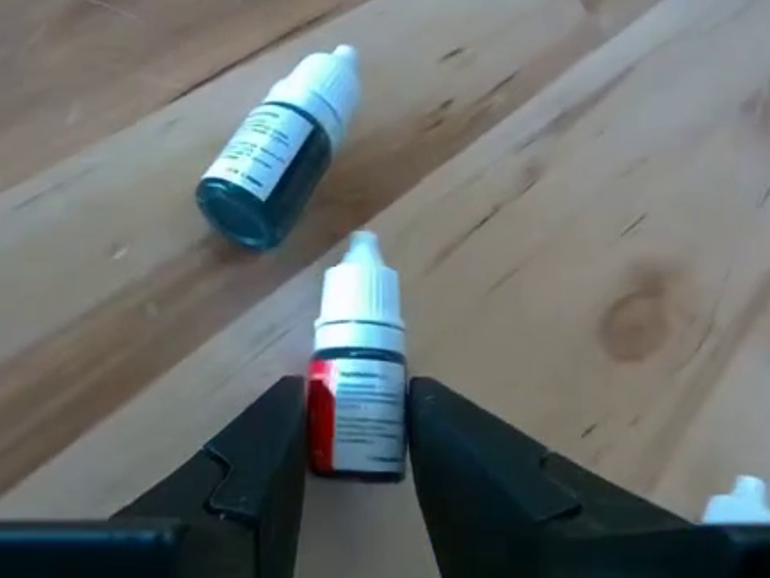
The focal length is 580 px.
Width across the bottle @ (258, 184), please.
0.018m.
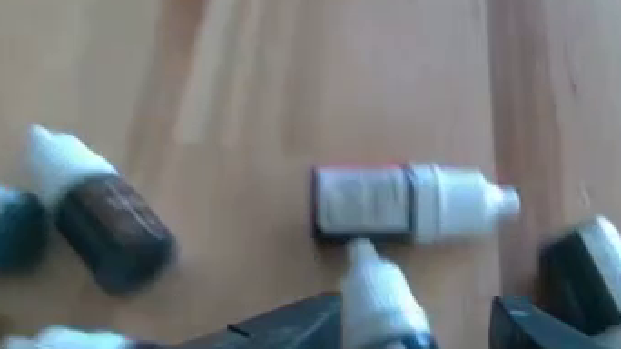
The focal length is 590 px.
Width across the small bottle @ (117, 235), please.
0.018m.
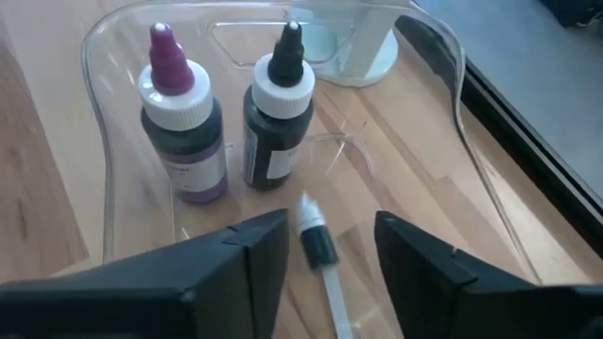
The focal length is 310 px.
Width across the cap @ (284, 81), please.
0.026m.
